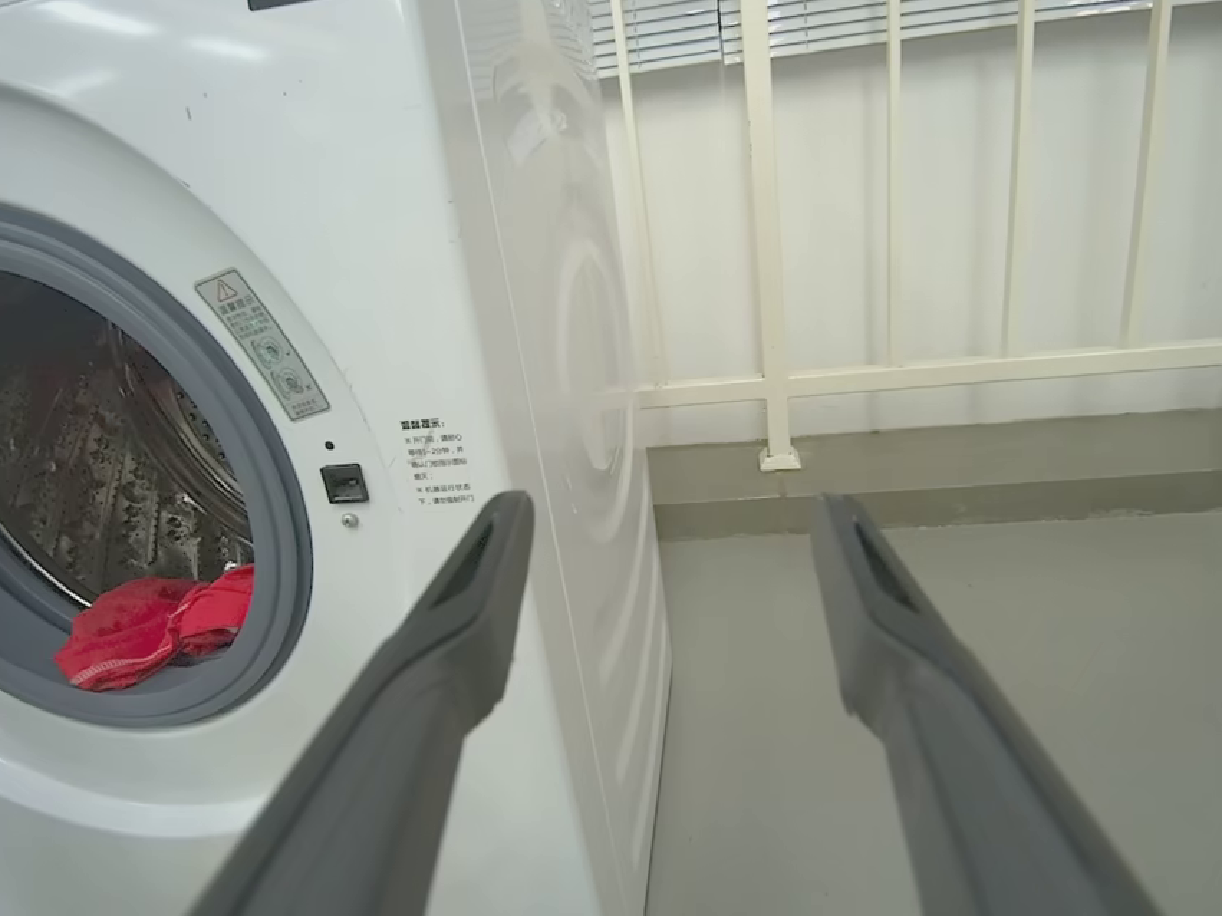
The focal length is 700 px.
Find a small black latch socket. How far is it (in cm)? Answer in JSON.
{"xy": [346, 490], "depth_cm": 38.3}
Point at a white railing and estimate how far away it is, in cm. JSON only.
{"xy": [928, 375], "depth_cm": 125.7}
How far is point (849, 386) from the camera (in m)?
1.29
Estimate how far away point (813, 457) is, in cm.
135.7
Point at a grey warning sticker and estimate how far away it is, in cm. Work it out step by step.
Position in the image: (226, 289)
Edges: (215, 276), (315, 414)
Span in pixels = sqrt((315 - 215)^2 + (414 - 276)^2) = 170 px
True span: about 8.2 cm
Depth = focal length * true span / span in pixels = 700 * 8.2 / 170 = 33.8 cm
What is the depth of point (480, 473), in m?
0.35
